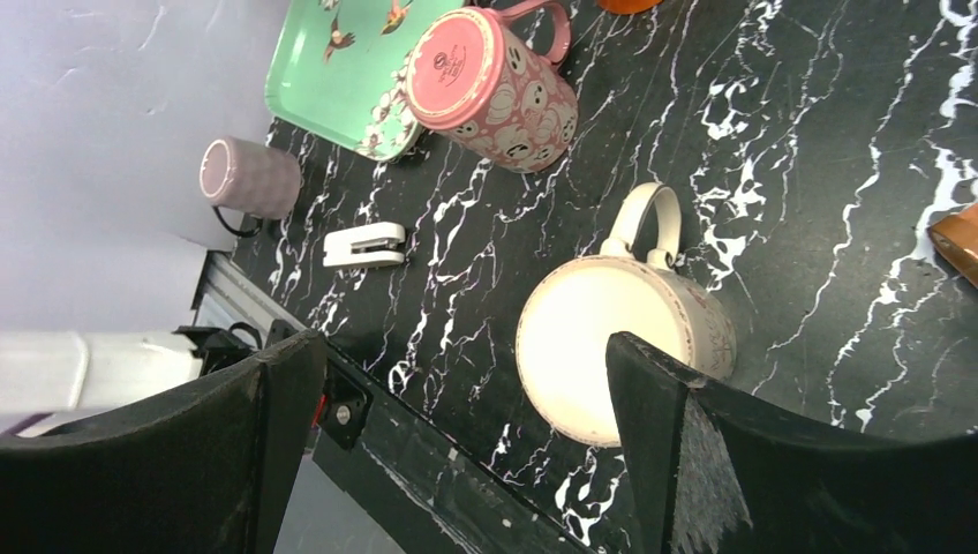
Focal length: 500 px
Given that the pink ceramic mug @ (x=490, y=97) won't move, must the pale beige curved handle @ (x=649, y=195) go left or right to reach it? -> Left.
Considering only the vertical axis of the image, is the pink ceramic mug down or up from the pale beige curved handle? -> Up.
